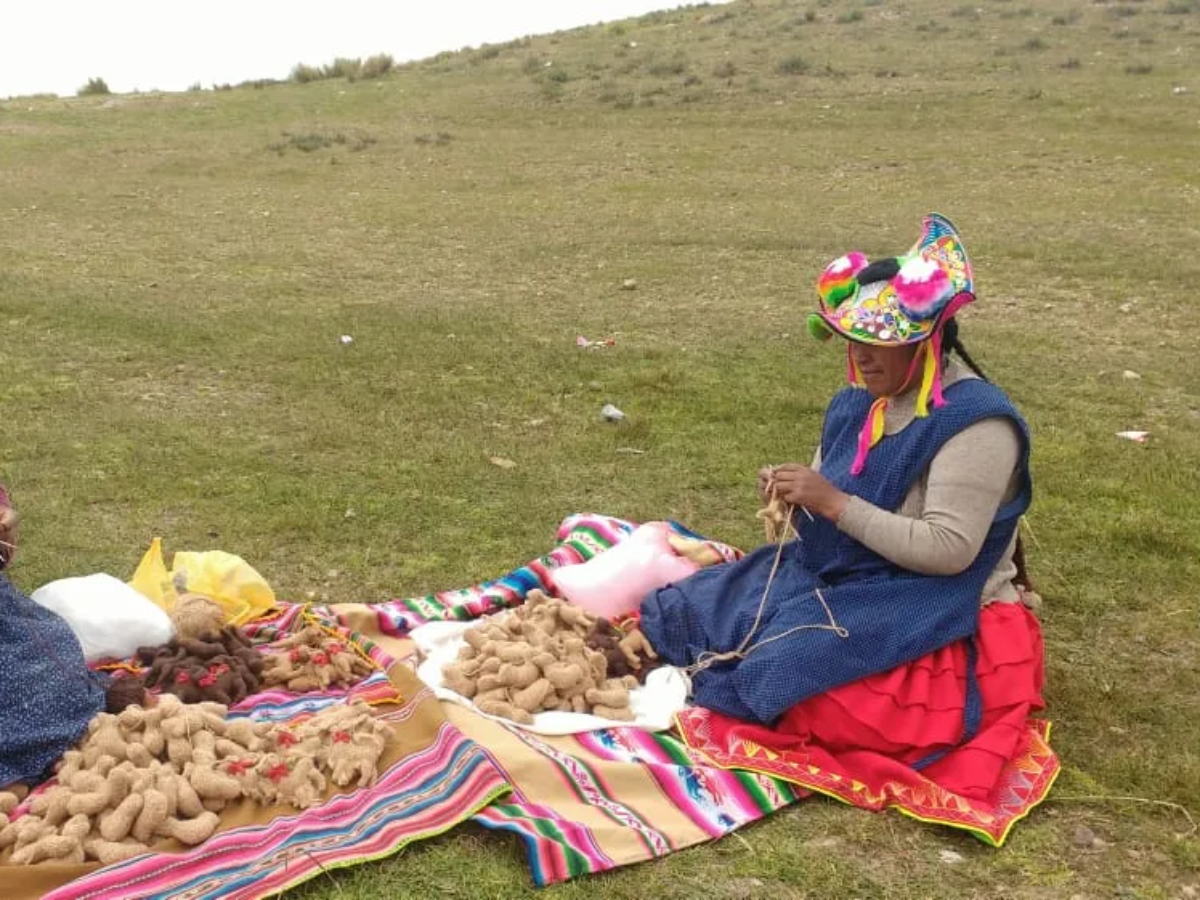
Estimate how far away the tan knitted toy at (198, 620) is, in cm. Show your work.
Endpoints: (170, 617), (226, 617)
Actual span ≈ 19.8 cm
Span in pixels = 226 - 170 = 56 px
Focal length ≈ 1220 px
Distance from the camera = focal length * actual span / span in pixels = 1220 * 19.8 / 56 = 431.4 cm
